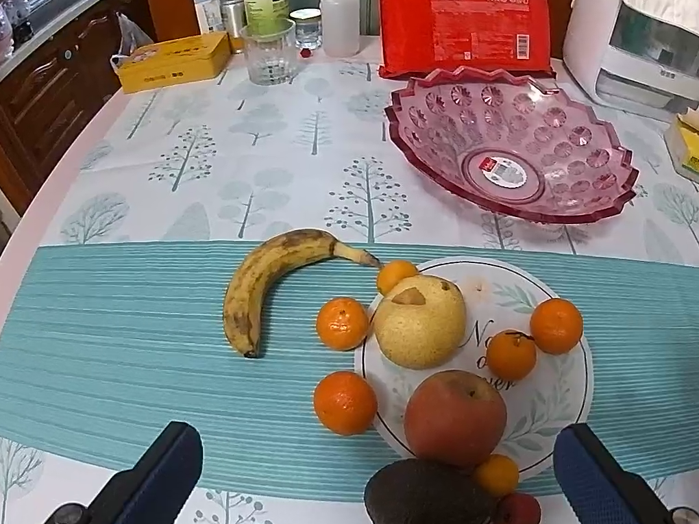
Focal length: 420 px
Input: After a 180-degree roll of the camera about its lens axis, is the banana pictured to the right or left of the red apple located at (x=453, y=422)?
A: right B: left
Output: A
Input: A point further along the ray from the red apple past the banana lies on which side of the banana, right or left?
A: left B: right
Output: A
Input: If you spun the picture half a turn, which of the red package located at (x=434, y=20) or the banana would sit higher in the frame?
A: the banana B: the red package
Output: A
